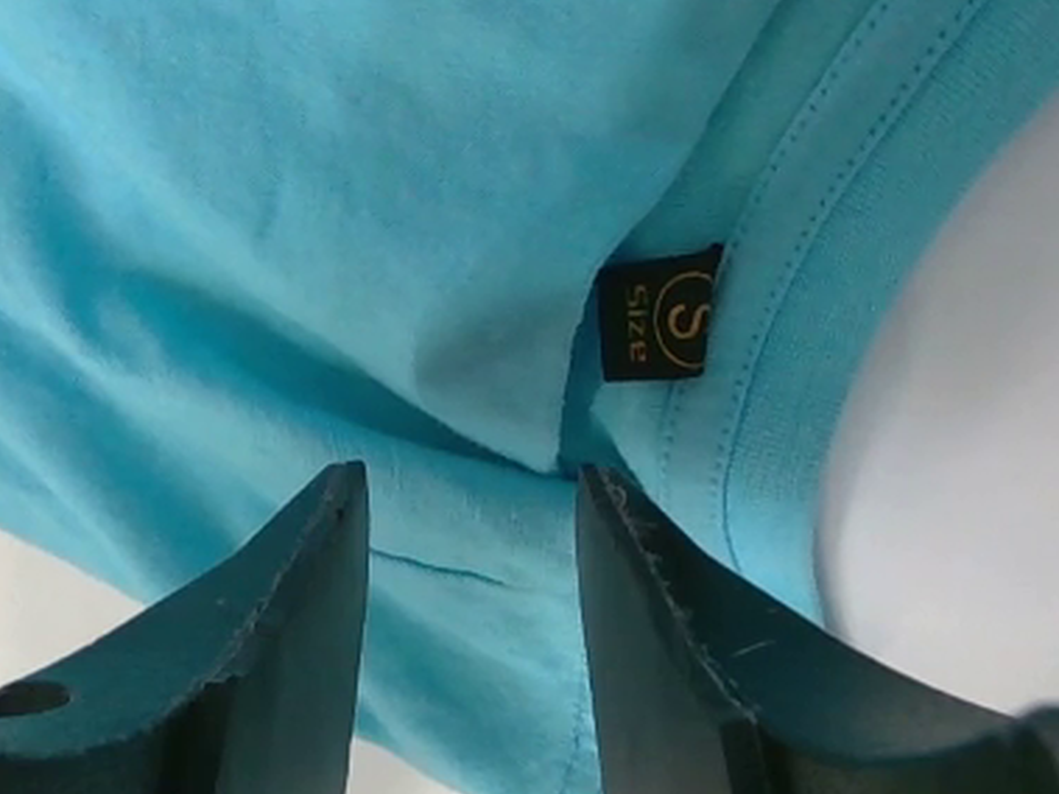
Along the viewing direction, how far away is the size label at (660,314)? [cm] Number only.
15.1
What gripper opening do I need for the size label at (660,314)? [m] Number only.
0.016
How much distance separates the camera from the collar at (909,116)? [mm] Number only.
134
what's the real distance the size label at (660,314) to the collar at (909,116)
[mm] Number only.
40
